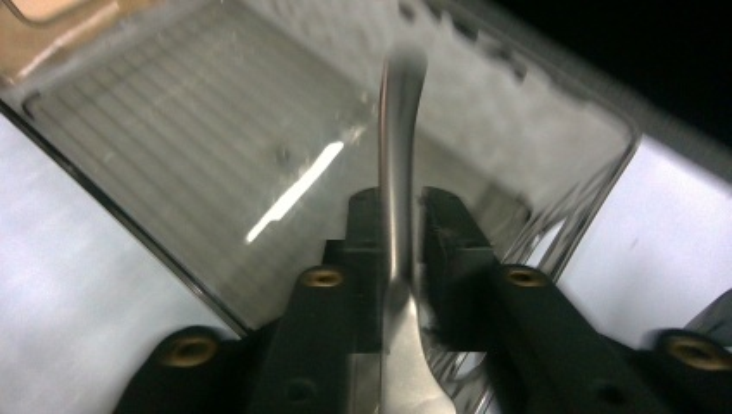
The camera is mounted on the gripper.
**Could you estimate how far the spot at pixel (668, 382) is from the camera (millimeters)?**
53 mm.

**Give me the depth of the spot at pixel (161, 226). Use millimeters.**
184 mm.

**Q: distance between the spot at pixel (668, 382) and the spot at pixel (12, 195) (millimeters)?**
256 mm.

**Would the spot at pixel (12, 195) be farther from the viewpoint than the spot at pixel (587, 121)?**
Yes.

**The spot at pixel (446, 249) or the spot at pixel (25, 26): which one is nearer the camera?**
The spot at pixel (446, 249).

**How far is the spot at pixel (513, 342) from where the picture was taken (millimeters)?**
60 mm.

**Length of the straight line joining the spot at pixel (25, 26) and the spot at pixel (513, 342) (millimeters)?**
258 mm.

